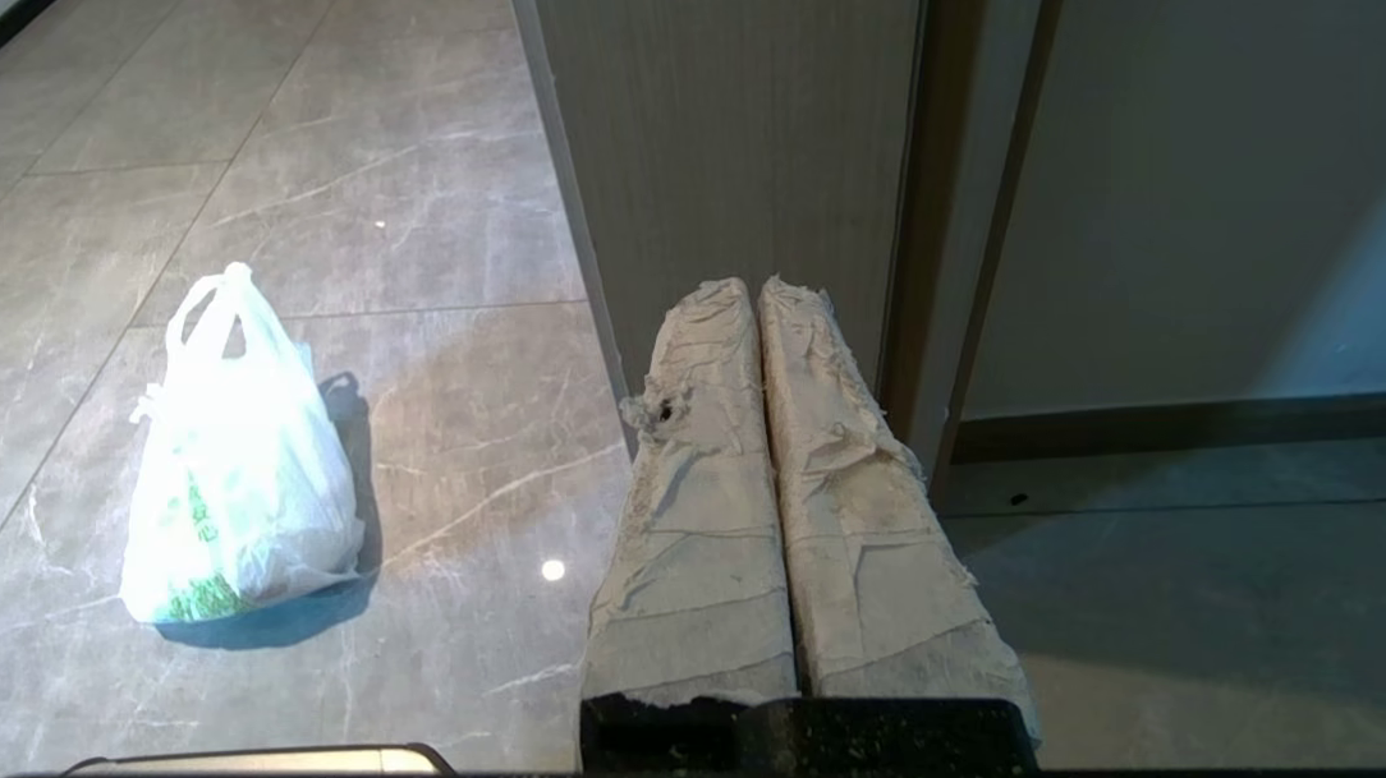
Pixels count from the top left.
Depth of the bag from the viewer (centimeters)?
approximately 77.4 centimeters
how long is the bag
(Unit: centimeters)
approximately 35.5 centimeters
